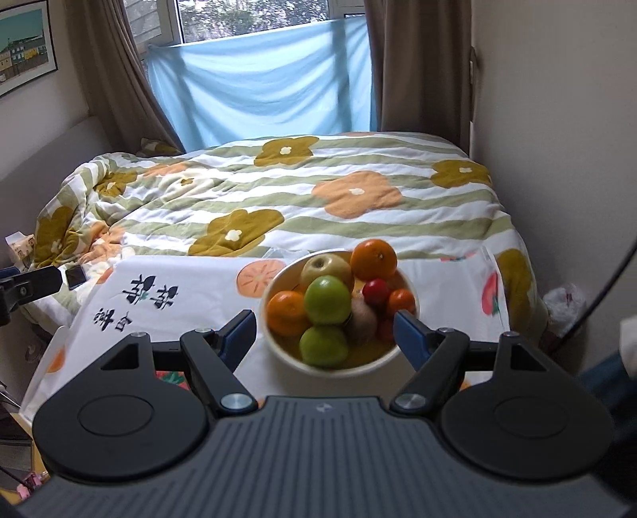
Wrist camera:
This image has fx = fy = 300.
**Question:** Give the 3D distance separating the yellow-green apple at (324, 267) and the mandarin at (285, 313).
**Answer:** About 0.076 meters

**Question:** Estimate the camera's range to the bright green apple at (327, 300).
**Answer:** About 0.316 meters

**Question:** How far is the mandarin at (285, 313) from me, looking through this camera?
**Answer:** About 0.343 meters

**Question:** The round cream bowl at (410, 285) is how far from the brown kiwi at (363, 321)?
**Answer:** About 0.090 meters

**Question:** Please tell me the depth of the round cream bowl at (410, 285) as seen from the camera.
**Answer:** About 0.375 meters

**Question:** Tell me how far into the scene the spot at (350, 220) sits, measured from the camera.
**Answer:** About 0.855 meters

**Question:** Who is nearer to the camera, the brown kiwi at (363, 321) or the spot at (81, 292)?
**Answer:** The brown kiwi at (363, 321)

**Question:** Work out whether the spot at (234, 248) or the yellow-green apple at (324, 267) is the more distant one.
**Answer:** The spot at (234, 248)

